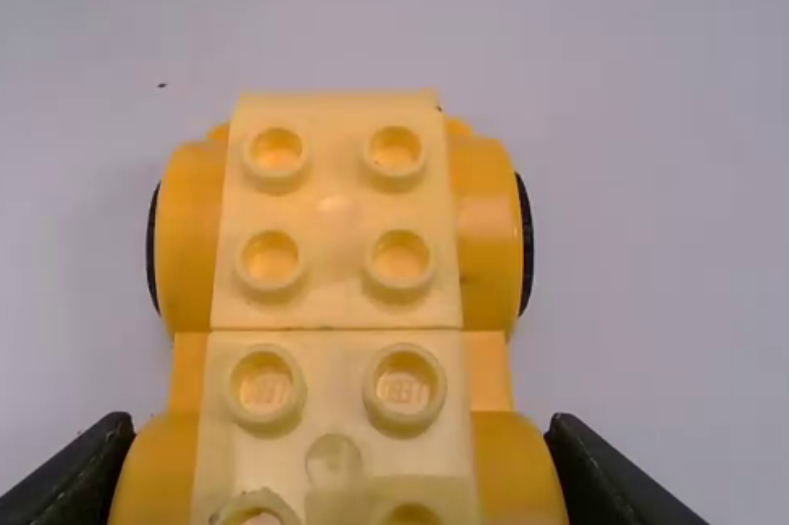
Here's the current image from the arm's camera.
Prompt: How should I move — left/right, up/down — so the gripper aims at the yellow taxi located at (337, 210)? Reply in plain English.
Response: The sideways and vertical offset from the gripper's axis to the yellow taxi located at (337, 210) is 0.0 centimeters to the right and 3.7 centimeters up.

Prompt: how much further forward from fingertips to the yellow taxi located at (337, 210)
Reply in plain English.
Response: Counting only the direction the gripper points, the yellow taxi located at (337, 210) is ahead of the jaw tips by 0.6 centimeters.

